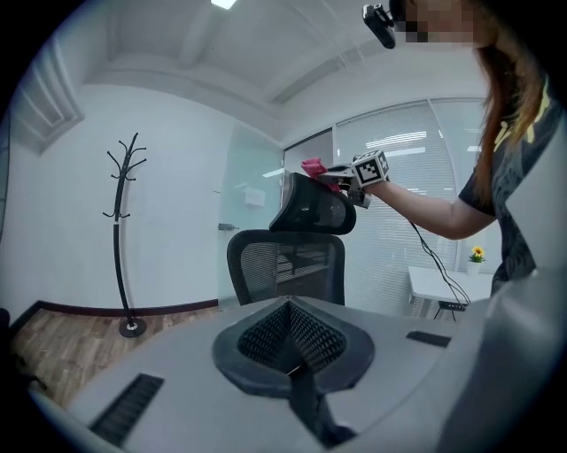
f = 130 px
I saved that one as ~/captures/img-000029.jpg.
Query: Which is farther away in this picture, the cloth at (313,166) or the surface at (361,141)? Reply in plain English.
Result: Between the cloth at (313,166) and the surface at (361,141), the one lying at greater depth is the surface at (361,141).
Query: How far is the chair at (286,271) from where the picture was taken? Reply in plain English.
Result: The chair at (286,271) is at a depth of 15.6 inches.
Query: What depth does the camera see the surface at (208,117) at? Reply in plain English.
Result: The camera is separated from the surface at (208,117) by 49.3 inches.
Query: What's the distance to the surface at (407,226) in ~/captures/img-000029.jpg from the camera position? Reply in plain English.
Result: Seen from the camera, the surface at (407,226) in ~/captures/img-000029.jpg lies at a depth of 35.2 inches.
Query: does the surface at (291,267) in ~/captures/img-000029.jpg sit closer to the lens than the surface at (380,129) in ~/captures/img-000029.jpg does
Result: Yes.
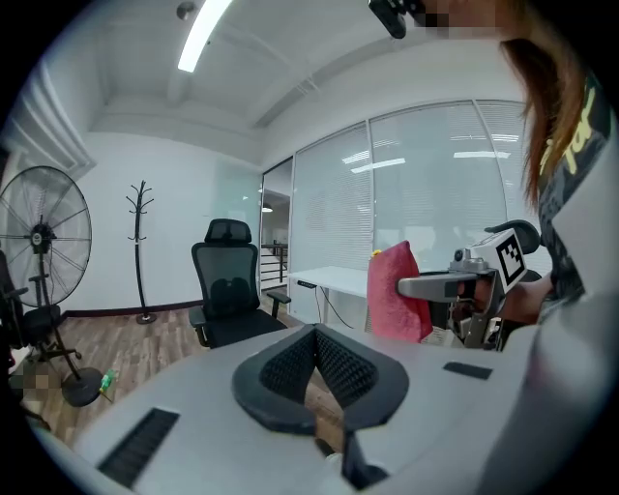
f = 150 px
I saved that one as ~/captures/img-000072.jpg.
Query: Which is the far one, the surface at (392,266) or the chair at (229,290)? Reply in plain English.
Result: Of the two, the surface at (392,266) and the chair at (229,290), the farther is the chair at (229,290).
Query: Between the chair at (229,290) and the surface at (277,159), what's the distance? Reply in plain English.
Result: The vector from the chair at (229,290) to the surface at (277,159) has a length of 87.3 inches.
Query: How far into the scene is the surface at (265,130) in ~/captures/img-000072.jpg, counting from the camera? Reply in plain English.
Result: Seen from the camera, the surface at (265,130) in ~/captures/img-000072.jpg lies at a depth of 99.6 inches.
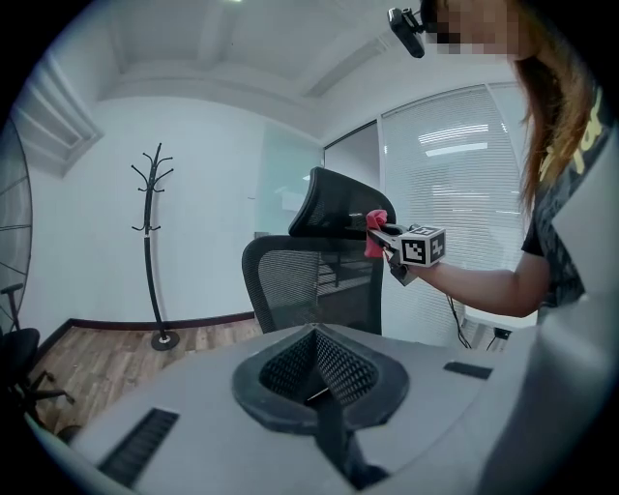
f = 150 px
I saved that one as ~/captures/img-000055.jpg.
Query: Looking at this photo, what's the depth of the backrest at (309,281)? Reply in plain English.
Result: In camera coordinates, the backrest at (309,281) has a depth of 15.3 inches.
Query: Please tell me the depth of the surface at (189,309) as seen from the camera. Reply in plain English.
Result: The z-distance from the camera to the surface at (189,309) is 47.6 inches.
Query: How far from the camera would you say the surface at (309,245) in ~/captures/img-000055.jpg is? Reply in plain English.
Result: Measured from the camera, the surface at (309,245) in ~/captures/img-000055.jpg is 15.3 inches away.
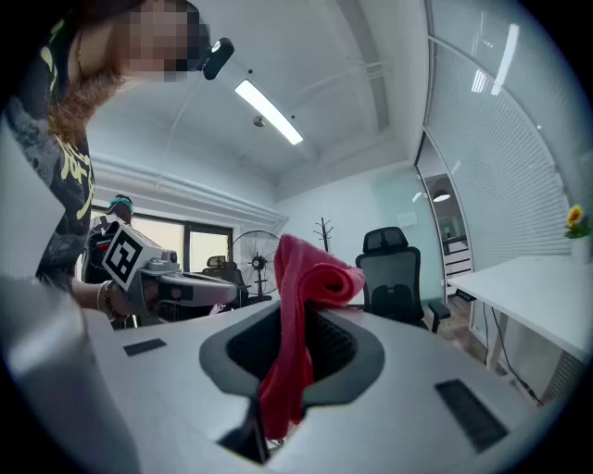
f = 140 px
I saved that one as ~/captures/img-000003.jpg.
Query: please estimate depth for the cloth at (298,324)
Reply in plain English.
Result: The cloth at (298,324) appears at a camera distance of 3.5 inches.
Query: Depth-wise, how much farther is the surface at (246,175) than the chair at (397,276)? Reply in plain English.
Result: The surface at (246,175) is farther from the camera than the chair at (397,276) by 79.9 inches.
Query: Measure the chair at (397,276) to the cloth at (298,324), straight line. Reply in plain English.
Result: The distance from the chair at (397,276) to the cloth at (298,324) is 48.0 inches.
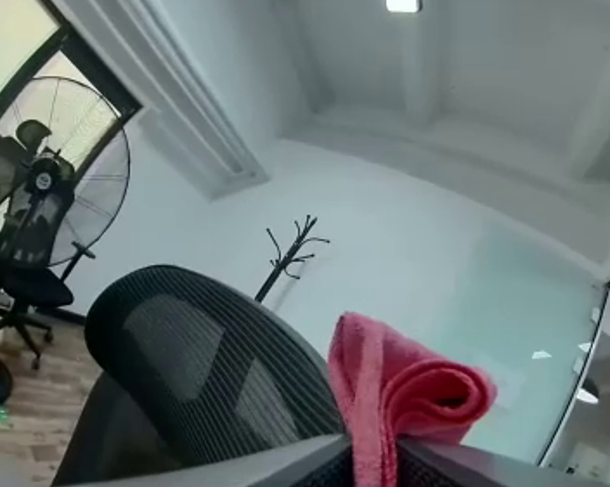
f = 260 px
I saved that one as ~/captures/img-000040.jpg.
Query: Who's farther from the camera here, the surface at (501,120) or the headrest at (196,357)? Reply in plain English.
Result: Seen from the camera, of the surface at (501,120) and the headrest at (196,357) the further one is the surface at (501,120).
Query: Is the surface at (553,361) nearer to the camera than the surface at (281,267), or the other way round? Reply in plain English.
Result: Depth-wise, of the surface at (281,267) and the surface at (553,361), the nearer is the surface at (553,361).
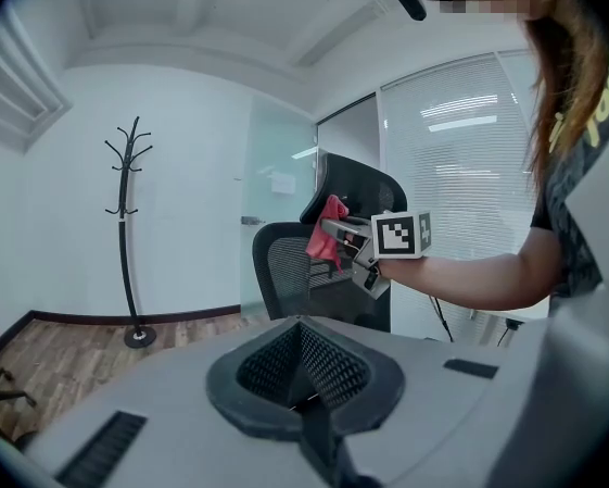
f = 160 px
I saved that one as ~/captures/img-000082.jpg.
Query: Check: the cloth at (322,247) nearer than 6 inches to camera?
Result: No.
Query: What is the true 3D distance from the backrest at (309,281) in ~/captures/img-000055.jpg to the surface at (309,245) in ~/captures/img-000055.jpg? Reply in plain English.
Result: A string stretched from the backrest at (309,281) in ~/captures/img-000055.jpg to the surface at (309,245) in ~/captures/img-000055.jpg would measure 3.8 inches.
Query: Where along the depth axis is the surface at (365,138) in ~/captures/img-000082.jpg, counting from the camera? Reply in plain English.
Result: In camera coordinates, the surface at (365,138) in ~/captures/img-000082.jpg has a depth of 54.8 inches.
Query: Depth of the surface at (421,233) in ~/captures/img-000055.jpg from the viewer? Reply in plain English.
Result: In camera coordinates, the surface at (421,233) in ~/captures/img-000055.jpg has a depth of 10.2 inches.
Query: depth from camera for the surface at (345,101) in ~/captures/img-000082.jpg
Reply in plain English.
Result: Seen from the camera, the surface at (345,101) in ~/captures/img-000082.jpg lies at a depth of 56.6 inches.
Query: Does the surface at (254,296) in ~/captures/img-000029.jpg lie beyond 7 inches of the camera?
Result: Yes.
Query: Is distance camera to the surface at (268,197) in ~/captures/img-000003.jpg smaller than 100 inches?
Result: No.
